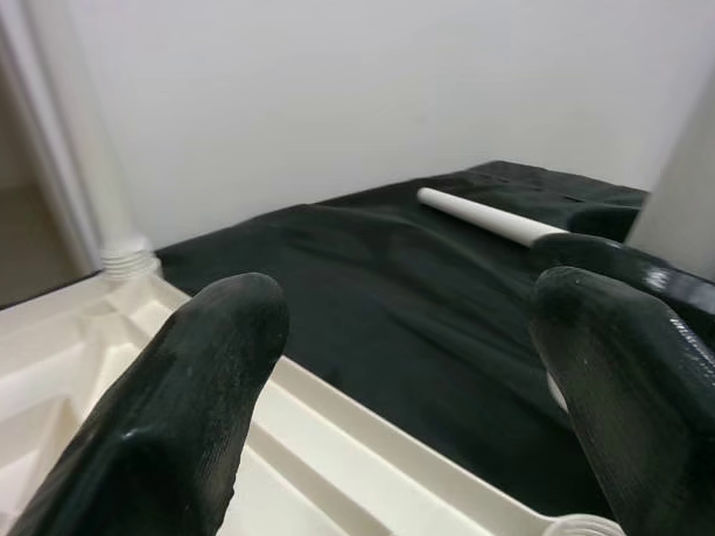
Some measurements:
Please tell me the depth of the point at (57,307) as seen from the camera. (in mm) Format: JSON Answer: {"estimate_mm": 376}
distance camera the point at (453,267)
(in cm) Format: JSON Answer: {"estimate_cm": 46.8}
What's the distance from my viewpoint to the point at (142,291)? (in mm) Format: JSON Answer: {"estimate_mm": 441}
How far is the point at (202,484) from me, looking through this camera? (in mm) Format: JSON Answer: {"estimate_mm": 64}
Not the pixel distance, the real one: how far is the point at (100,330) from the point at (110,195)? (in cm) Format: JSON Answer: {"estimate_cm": 13.7}
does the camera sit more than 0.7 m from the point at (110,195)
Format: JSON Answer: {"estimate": false}
